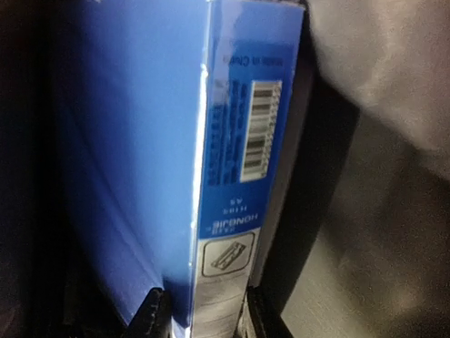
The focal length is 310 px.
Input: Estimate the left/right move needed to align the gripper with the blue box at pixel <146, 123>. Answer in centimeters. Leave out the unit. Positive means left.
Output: +1.8
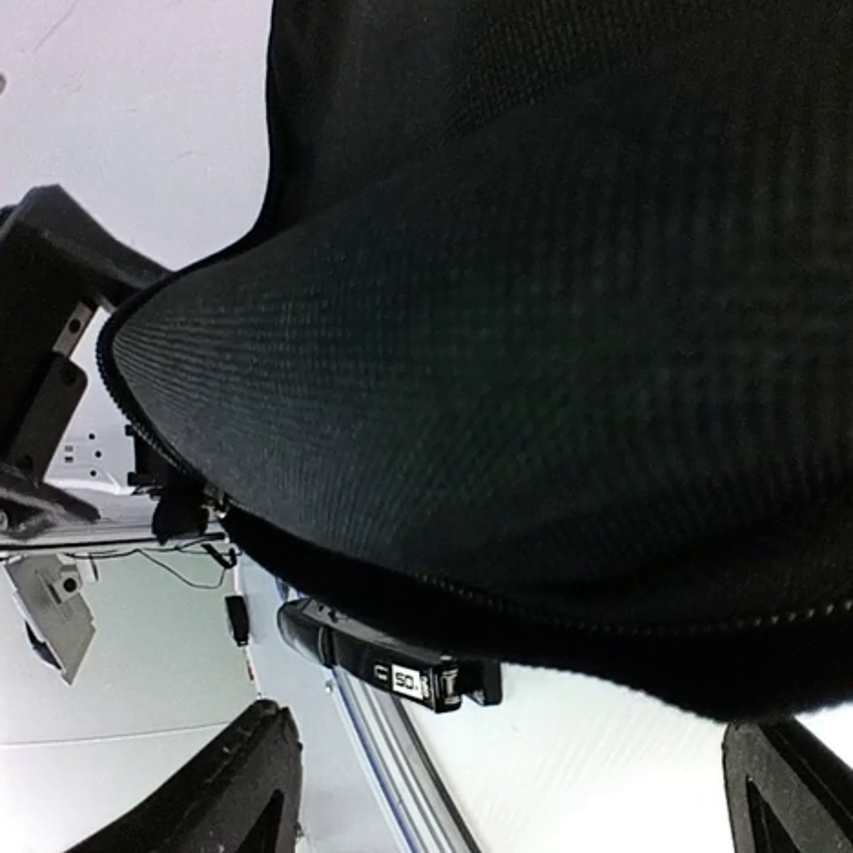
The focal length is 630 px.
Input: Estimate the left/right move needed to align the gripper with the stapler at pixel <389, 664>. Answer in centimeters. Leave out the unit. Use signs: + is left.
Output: +6.1
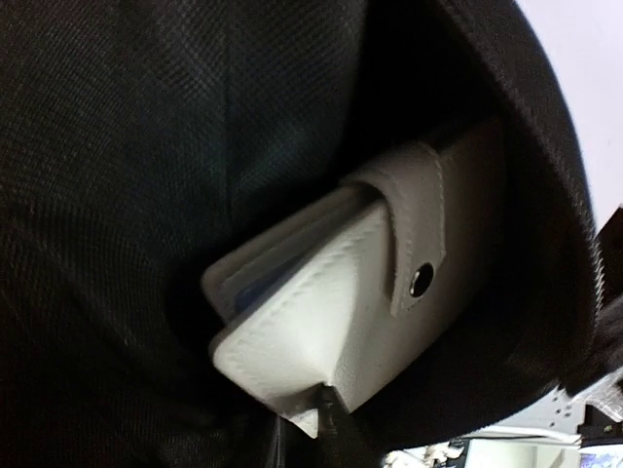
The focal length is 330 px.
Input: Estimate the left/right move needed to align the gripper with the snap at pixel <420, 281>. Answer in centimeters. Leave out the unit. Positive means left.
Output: -3.1
